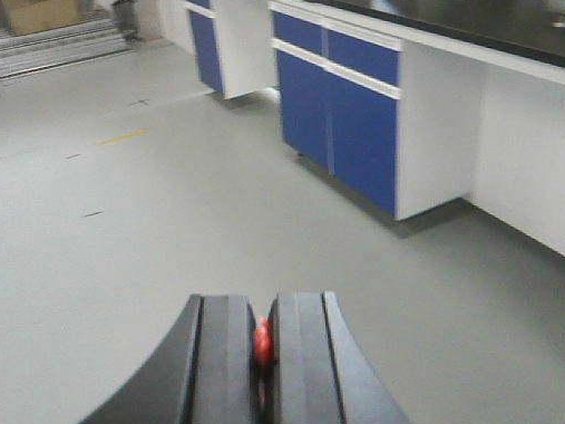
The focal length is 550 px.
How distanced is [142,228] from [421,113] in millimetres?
1067

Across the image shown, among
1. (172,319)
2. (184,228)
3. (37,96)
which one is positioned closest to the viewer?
(172,319)

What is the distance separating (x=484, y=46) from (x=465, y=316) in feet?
2.360

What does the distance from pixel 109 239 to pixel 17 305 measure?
0.387 m

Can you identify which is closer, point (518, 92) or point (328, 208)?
point (518, 92)

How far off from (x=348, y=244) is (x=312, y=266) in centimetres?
15.9

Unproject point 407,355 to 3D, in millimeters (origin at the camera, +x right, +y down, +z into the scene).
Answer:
(317, 364, 1437)

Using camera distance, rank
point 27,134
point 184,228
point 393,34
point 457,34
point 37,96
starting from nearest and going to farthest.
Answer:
point 457,34, point 393,34, point 184,228, point 27,134, point 37,96

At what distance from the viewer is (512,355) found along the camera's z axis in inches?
55.58

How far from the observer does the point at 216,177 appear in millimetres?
2306

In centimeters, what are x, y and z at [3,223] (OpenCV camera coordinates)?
(-108.2, 4.5, 211.7)

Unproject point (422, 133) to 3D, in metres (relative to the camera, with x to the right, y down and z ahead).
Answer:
(0.424, -0.238, 1.677)

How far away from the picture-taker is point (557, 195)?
1.643 meters

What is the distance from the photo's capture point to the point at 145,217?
2.083m

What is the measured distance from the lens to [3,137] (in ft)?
9.333

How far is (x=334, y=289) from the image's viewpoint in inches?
65.47

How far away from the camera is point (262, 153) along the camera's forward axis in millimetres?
2471

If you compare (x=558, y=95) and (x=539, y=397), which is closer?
(x=539, y=397)

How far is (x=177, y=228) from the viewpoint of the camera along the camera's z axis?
200.8 cm

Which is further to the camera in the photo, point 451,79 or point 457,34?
point 451,79

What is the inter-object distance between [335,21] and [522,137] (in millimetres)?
665

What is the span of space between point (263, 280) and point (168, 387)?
164.3 cm

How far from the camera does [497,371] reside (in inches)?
54.28
